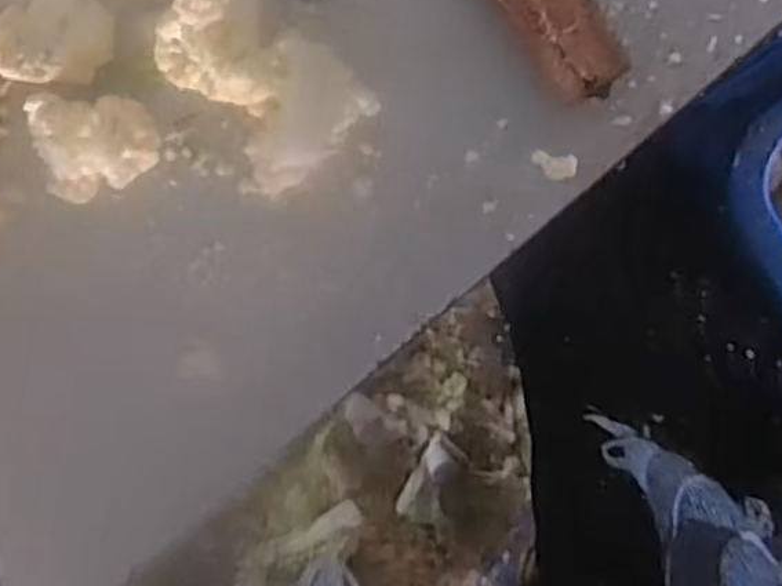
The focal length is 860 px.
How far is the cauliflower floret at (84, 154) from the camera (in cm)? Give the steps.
Opposite edges: (32, 142), (162, 142)
True size ≈ 5.4 cm
Size in the image = 162 − 32 = 130 px
Depth = focal length × true size ÷ size in the image = 860 × 5.4 ÷ 130 = 35.7 cm
